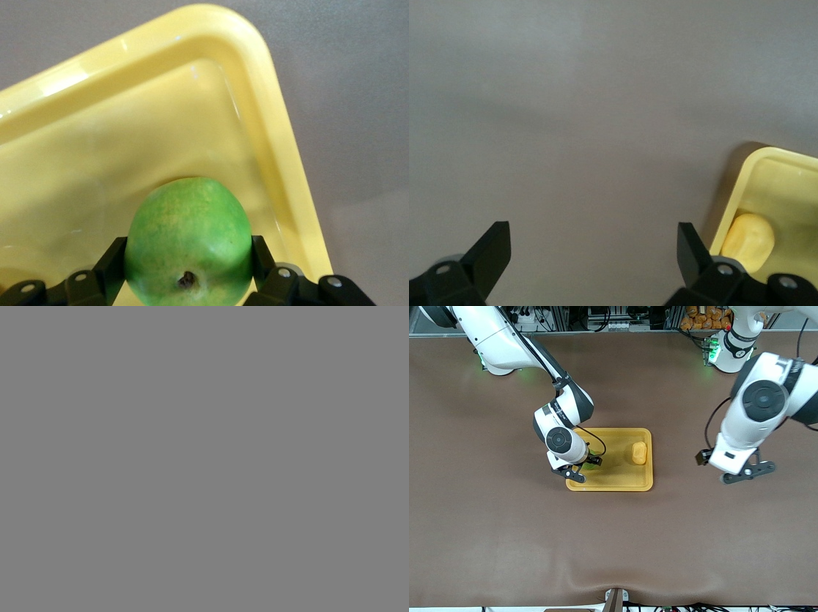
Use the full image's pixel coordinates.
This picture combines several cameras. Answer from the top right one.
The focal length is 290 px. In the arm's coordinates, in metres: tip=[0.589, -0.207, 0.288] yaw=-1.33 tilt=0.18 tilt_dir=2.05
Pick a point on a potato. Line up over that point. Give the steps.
Potato: at (747, 241)
Spot straight below the gripper: (636, 150)
Error right in the picture: about 0.163 m
Error up in the picture: about -0.131 m
Picture right, in the arm's axes = (cos(yaw), sin(yaw)) = (cos(-1.33), sin(-1.33)) = (0.238, -0.971)
Picture up, in the arm's axes = (-sin(yaw), cos(yaw)) = (0.971, 0.238)
Move = error right * picture right + error up * picture up = 0.163 * (0.238, -0.971) + (-0.131) * (0.971, 0.238) = (-0.088, -0.189) m
Target = tip + move = (0.589, -0.207) + (-0.088, -0.189) = (0.501, -0.396) m
Distance to move = sqrt((-0.088)^2 + (-0.189)^2) = 0.208 m
Lined up before the move (within 0.02 m)? 0.208 >= 0.02, so no
